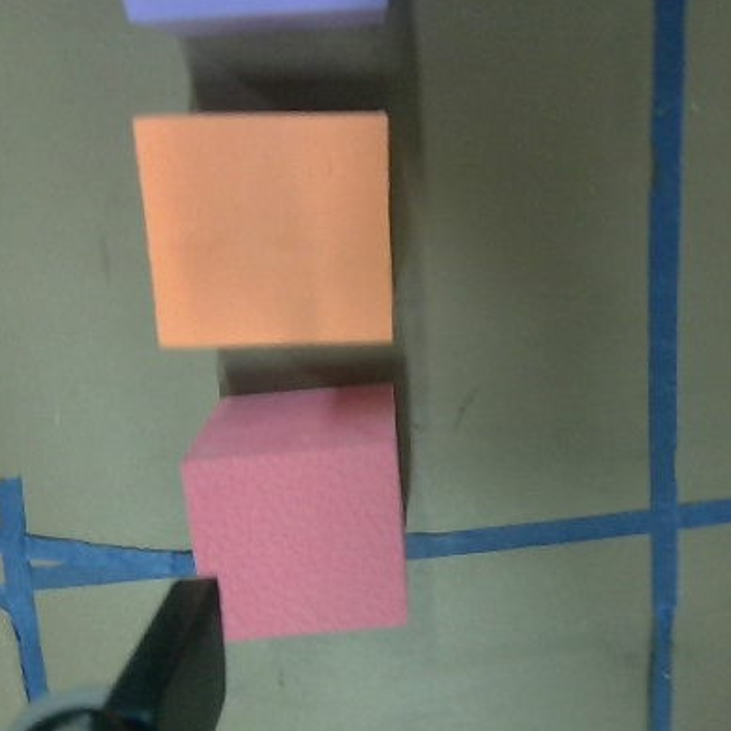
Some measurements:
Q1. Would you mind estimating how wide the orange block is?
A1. 6.0 cm

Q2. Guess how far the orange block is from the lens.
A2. 21.7 cm

